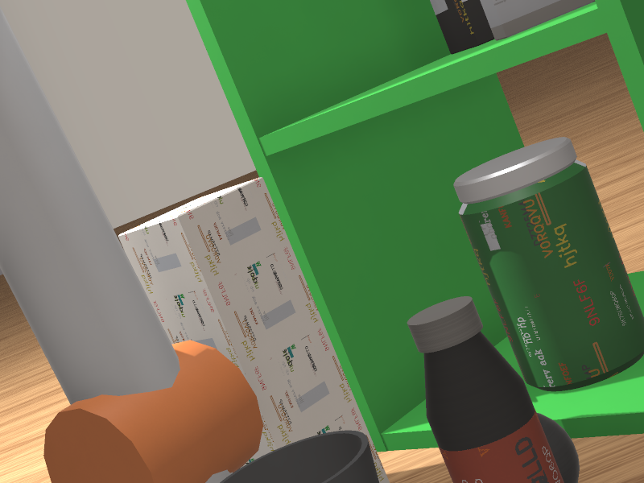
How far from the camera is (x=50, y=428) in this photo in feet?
2.05

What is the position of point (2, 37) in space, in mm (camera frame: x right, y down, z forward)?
(-169, -108, 620)

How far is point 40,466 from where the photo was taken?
1178 mm

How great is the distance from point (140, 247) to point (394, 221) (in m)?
0.22

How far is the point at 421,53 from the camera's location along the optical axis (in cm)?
89.8

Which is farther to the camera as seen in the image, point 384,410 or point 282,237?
point 384,410

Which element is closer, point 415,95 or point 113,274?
point 113,274

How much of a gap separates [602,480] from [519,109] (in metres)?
2.36

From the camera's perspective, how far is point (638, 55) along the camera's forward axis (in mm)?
572

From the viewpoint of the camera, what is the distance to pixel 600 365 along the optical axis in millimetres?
716

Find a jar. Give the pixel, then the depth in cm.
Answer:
[551,266], 70.8 cm

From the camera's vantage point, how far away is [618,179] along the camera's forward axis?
1438 millimetres

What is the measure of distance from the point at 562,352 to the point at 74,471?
0.983ft

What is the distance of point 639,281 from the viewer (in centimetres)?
90.8

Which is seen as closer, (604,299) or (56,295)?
(56,295)

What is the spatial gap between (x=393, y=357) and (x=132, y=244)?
0.21 m

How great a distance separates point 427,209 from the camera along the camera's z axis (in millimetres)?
870

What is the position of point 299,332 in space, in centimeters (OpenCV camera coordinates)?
(-1.3, 5.5, 70.3)
